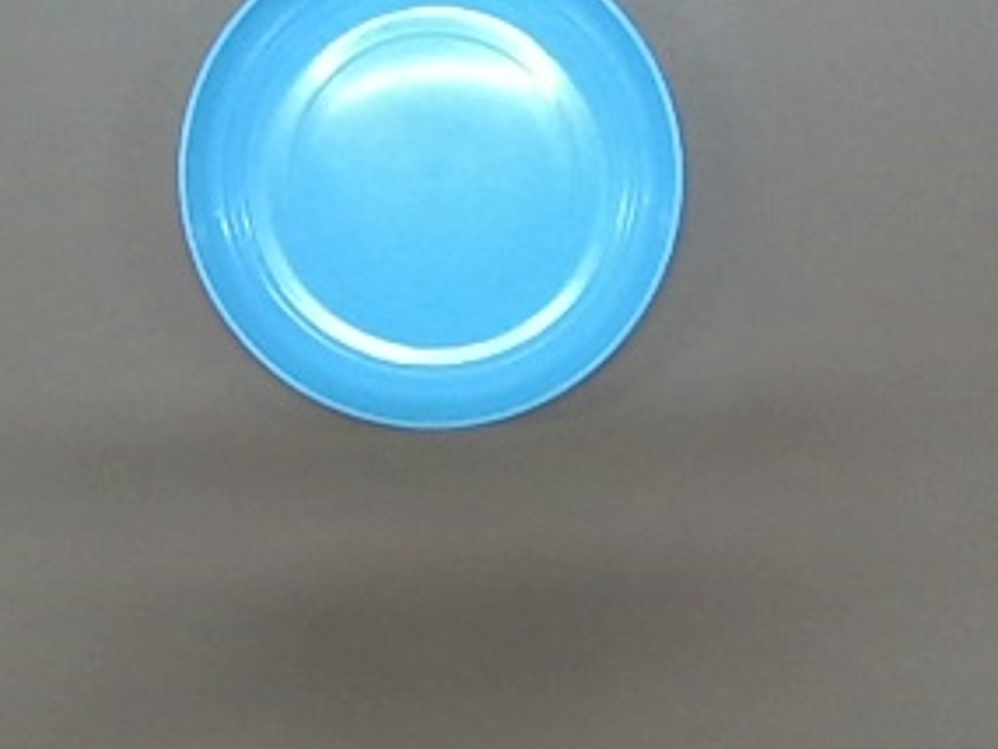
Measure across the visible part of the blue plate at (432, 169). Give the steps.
Actual size ≈ 19.6 cm
Edges: (183, 175), (681, 175)
Apparent size = 681 - 183 = 498 px
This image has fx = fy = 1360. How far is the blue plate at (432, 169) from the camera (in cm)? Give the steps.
Depth = focal length * actual size / apparent size = 1360 * 19.6 / 498 = 53.5 cm
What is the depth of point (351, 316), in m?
0.557
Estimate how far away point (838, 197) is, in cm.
56.0
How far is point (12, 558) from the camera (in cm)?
57.6
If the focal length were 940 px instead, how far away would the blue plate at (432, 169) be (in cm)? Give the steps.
Depth = focal length * actual size / apparent size = 940 * 19.6 / 498 = 37.0 cm
